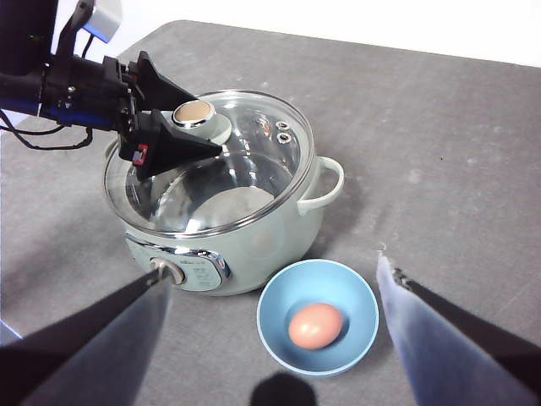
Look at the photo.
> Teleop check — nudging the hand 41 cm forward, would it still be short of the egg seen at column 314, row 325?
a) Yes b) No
b
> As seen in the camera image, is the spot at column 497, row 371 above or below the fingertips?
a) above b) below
b
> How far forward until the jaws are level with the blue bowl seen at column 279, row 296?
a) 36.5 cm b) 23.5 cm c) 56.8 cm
b
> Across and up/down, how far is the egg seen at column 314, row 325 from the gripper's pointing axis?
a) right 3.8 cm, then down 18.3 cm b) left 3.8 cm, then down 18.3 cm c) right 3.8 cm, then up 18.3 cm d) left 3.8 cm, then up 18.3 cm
a
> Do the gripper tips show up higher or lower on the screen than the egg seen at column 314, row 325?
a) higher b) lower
a
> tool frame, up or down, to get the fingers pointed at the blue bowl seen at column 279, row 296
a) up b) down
b
